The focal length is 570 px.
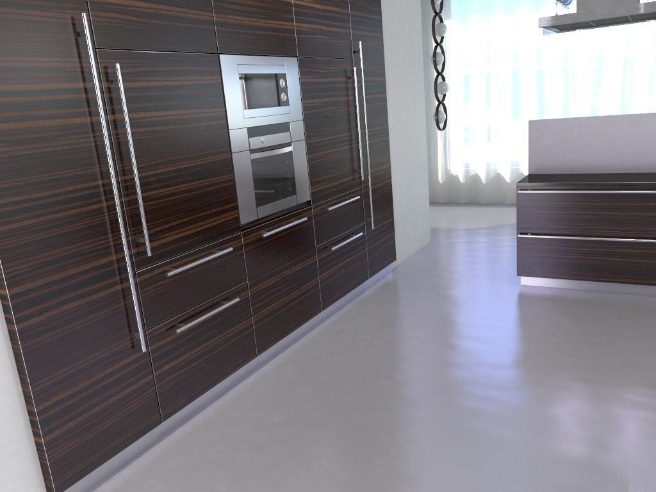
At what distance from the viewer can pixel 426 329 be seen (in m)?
3.97

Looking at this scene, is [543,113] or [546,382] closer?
[546,382]

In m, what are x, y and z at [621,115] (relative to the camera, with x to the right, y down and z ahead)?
(2.27, -1.01, 4.38)

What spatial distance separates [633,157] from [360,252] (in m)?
2.25

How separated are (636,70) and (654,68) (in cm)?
19

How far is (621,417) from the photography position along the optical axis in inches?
108

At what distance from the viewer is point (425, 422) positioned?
9.34ft

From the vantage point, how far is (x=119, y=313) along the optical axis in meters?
2.60

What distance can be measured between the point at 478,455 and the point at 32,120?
7.67 ft

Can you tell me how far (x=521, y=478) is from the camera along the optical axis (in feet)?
7.81

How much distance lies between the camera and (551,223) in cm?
439

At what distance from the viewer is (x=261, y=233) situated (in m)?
3.50

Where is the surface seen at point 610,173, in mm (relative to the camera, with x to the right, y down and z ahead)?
(2231, -569, 4482)

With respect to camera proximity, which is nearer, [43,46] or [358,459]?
[43,46]

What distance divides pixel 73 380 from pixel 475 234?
4.92m

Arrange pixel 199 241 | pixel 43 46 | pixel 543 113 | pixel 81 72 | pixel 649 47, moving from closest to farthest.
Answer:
pixel 43 46, pixel 81 72, pixel 199 241, pixel 649 47, pixel 543 113

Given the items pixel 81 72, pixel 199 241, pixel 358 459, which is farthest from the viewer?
pixel 199 241

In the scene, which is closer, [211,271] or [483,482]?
[483,482]

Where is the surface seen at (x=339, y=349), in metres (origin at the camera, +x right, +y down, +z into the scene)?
(0.08, 0.69, 3.77)

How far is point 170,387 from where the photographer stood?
2.90 metres

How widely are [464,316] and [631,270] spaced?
1298 mm

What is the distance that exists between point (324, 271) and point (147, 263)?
5.55ft

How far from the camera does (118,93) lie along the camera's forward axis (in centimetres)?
254
